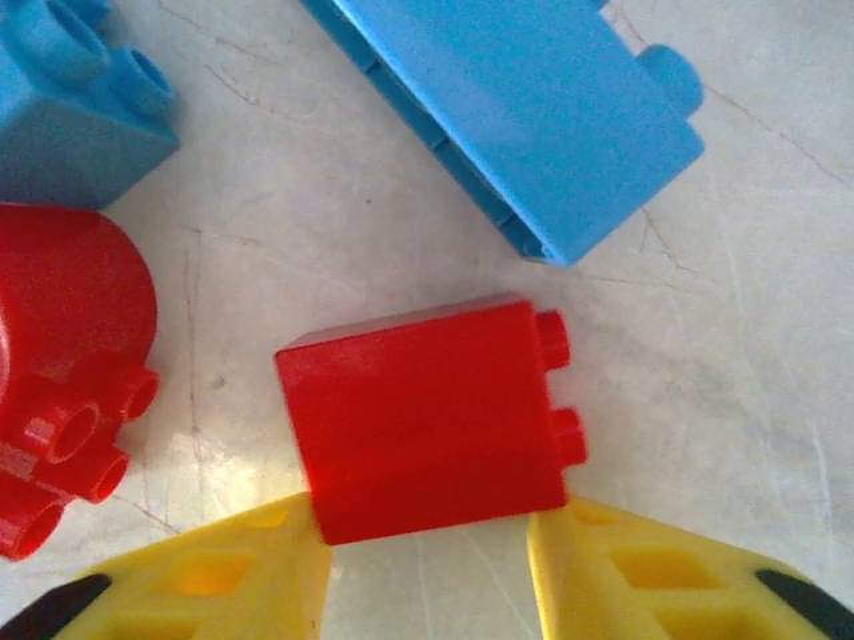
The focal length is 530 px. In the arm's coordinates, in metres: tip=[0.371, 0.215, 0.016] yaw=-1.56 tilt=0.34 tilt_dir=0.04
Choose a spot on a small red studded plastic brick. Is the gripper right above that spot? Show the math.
Small red studded plastic brick: pixel (420, 415)
Going straight down, the gripper lands at: (429, 513)
Offset right in the image ≈ 0.000 m
Offset up in the image ≈ 0.024 m
Image right, in the arm's axes = (cos(yaw), sin(yaw)) = (cos(-1.56), sin(-1.56)) = (0.011, -1.000)
Image up, in the arm's axes = (-sin(yaw), cos(yaw)) = (1.000, 0.011)
Move = offset right * image right + offset up * image up = 0.000 * (0.011, -1.000) + 0.024 * (1.000, 0.011) = (0.024, 0.000) m
Target = tip + move = (0.371, 0.215) + (0.024, 0.000) = (0.395, 0.215) m
Length of the move = sqrt(0.024^2 + 0.000^2) = 0.024 m
Lined up (within 0.02 m)? 0.024 >= 0.02, so no
